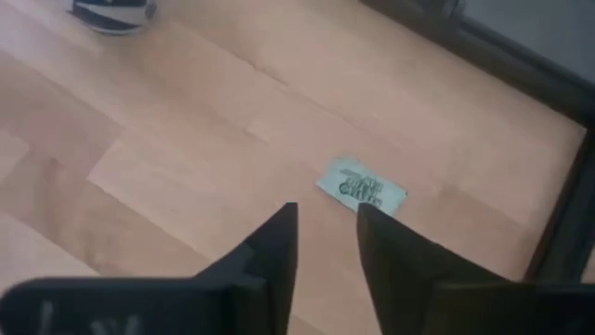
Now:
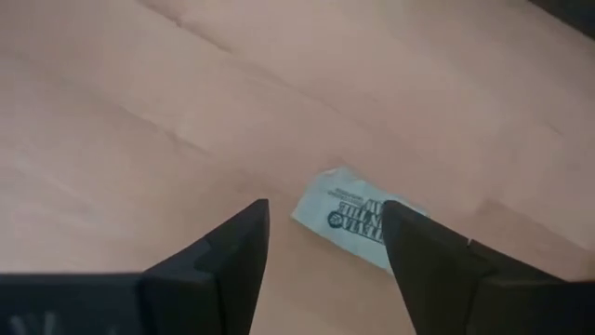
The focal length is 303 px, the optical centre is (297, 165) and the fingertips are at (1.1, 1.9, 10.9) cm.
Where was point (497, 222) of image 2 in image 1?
[454, 200]
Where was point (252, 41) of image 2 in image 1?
[299, 79]
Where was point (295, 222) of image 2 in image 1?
[318, 188]
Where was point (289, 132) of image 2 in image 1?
[318, 133]
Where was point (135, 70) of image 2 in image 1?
[227, 92]
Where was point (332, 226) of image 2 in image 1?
[342, 193]
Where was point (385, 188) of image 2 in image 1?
[377, 170]
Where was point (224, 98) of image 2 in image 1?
[279, 111]
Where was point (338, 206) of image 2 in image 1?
[346, 179]
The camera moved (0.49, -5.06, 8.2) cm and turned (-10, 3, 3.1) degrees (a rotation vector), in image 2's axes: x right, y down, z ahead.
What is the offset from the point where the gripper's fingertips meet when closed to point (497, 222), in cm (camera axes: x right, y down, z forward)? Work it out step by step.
Match in image 1: (454, 200)
Lens distortion: small
Without the rotation = (454, 200) rotated by (10, -3, -3.1) degrees = (434, 139)
Shift in y = 139 - 222 = -83 px
Pixels from centre = 139 - 165 = -26 px
Depth = (focal length * move down - pixels from centre * move ahead) / shift = (303 * (-5.06) - (-26) * 8.2) / (-83) = (-1533.18 - (-213.2)) / (-83) = -1319.98 / (-83) = 15.9 cm
Right of the camera = (x - centre x) * depth / focal length = (497 - 297) * 15.9 / 303 = 10.5 cm
Down from the camera = (y - centre y) * depth / focal length = (222 - 165) * 15.9 / 303 = 3.0 cm
From the fingertips = (right, down, depth) - fingertips = (10.5, 3.0, 15.9) - (1.1, 1.9, 10.9) = (9.4, 1.1, 5.0) cm
Is that point where the fingertips would close? no
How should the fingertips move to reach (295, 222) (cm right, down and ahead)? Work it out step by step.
Match in image 1: (318, 188)
Lens distortion: small
Without the rotation = (318, 188) rotated by (10, -3, -3.1) degrees = (302, 134)
Shift in y = 134 - 222 = -88 px
Pixels from centre = 134 - 165 = -31 px
Depth = (focal length * move down - pixels from centre * move ahead) / shift = (303 * (-5.06) - (-31) * 8.2) / (-88) = (-1533.18 - (-254.2)) / (-88) = -1278.98 / (-88) = 14.5 cm
Right of the camera = (x - centre x) * depth / focal length = (295 - 297) * 14.5 / 303 = -0.1 cm
Down from the camera = (y - centre y) * depth / focal length = (222 - 165) * 14.5 / 303 = 2.7 cm
From the fingertips = (right, down, depth) - fingertips = (-0.1, 2.7, 14.5) - (1.1, 1.9, 10.9) = (-1.2, 0.8, 3.6) cm
Is that point where the fingertips would close? no
